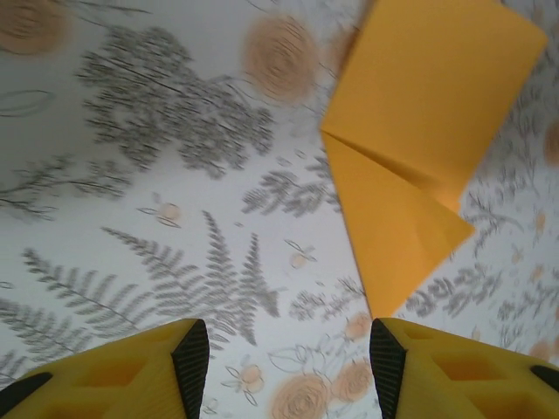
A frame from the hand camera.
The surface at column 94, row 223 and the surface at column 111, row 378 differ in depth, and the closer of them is the surface at column 111, row 378.
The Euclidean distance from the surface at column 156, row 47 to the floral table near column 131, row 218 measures 7 cm.
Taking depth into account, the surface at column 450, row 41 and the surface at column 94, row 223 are 20 cm apart.
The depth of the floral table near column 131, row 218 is 15 cm.
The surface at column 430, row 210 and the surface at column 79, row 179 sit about 18 cm from each other.
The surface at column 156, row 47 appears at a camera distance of 14 cm.
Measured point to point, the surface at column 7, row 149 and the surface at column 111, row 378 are 11 cm apart.
